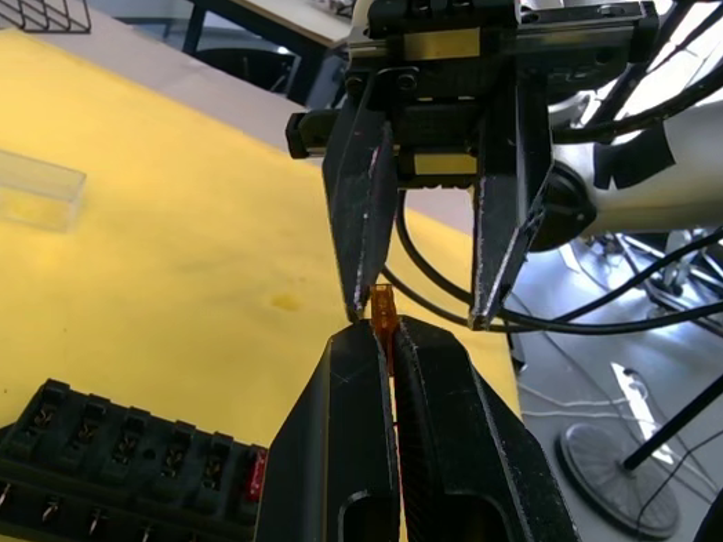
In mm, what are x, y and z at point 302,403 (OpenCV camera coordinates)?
(-8, 18, 71)

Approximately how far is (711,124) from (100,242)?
341 millimetres

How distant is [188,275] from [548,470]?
11.10 inches

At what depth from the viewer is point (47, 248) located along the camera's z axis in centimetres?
28.0

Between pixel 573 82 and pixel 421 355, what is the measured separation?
0.112 m

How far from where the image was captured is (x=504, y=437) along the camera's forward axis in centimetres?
6.6

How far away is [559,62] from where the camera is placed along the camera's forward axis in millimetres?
150

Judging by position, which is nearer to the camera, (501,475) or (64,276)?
(501,475)

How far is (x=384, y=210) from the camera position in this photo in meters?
0.147

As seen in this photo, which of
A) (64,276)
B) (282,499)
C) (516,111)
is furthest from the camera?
(64,276)

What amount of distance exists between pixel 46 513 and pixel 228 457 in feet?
0.198

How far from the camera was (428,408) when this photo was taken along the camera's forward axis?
69 mm

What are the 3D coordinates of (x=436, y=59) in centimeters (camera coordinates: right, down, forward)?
(2.0, -5.8, 15.2)

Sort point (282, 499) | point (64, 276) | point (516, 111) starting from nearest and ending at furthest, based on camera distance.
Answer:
point (282, 499), point (516, 111), point (64, 276)

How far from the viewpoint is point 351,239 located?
127 millimetres

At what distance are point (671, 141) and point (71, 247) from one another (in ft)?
1.091

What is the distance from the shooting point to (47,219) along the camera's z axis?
0.296 meters

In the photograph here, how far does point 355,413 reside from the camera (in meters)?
0.068

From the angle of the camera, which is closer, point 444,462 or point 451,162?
point 444,462

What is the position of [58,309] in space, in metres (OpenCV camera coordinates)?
(-0.146, 0.019, 0.252)

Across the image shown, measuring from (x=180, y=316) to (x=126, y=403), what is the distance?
6.5 cm

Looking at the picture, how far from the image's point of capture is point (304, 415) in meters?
0.069

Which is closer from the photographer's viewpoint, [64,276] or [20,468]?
[20,468]
